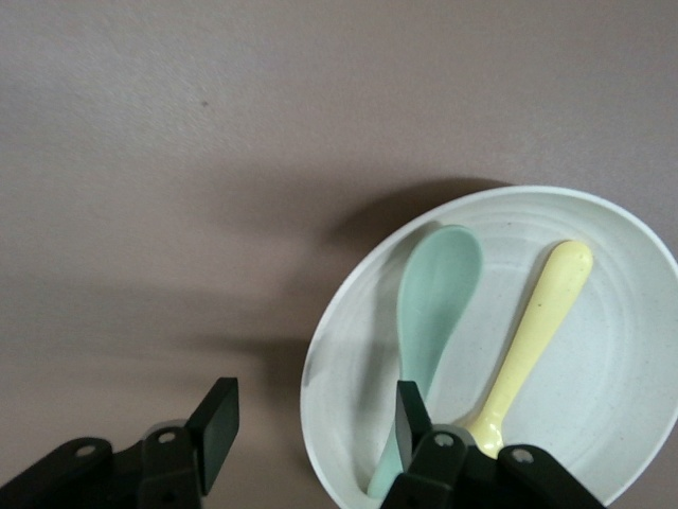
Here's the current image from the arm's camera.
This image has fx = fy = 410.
### Sorting the image centre and the plate at (x=596, y=403) by x descending, which comes first, the object or the centre?
a: the object
b: the centre
a

### Sorting the image centre and the plate at (x=596, y=403) by x descending, which comes first, the centre or the object?
a: the centre
b: the object
b

### Pushing the muted green spoon at (x=441, y=275) from its left side in the image, would it travel toward the edge or the middle of the photo?
a: the edge
b: the middle
a

### Would pulling the muted green spoon at (x=441, y=275) to the left bring it closer to the centre of the photo?
a: no
b: yes
b

